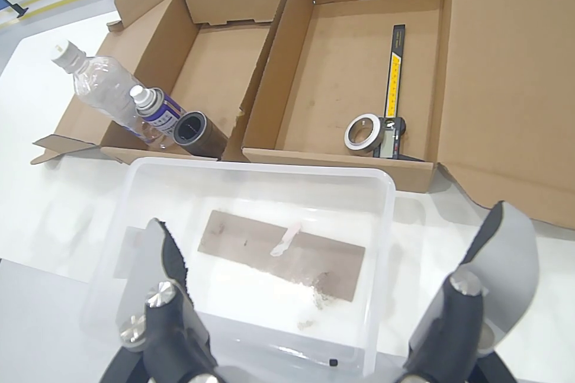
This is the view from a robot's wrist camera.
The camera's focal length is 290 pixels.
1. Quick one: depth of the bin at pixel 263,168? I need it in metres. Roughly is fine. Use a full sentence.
The distance from the camera to the bin at pixel 263,168 is 0.29 metres.
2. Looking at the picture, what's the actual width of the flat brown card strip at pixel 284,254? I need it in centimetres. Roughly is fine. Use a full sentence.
The flat brown card strip at pixel 284,254 has a width of 6 centimetres.
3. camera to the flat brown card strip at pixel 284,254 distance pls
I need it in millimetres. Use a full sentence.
From the viewpoint of this photo, the flat brown card strip at pixel 284,254 is 341 millimetres away.
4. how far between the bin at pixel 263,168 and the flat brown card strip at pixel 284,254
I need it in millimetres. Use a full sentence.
The distance from the bin at pixel 263,168 to the flat brown card strip at pixel 284,254 is 111 millimetres.
